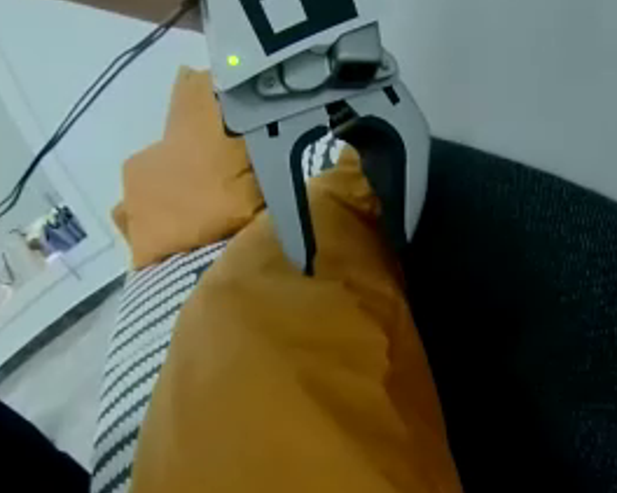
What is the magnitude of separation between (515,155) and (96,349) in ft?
7.08

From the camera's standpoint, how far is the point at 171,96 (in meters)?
1.31

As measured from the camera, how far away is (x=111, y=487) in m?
0.47

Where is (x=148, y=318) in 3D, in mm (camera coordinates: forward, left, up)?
(865, 397, -158)

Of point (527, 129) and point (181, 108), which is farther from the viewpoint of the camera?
point (181, 108)

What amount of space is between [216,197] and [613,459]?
104.5cm

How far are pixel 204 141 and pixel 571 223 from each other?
107.5cm

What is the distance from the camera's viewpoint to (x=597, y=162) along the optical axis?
177 millimetres

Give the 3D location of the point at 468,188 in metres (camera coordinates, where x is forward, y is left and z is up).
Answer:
(0.246, -0.113, 0.048)

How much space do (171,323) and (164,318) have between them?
35mm

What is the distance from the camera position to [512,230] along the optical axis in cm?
19.9

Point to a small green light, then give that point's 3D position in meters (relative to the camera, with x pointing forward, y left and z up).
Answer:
(234, 61), at (0.177, 0.038, 0.089)

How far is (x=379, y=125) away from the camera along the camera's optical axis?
0.749 ft

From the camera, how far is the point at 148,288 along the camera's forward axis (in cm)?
101.6

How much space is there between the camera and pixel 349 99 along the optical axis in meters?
0.21

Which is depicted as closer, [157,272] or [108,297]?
[157,272]

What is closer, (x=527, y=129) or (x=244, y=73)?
(x=244, y=73)

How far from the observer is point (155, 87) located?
76.19 inches
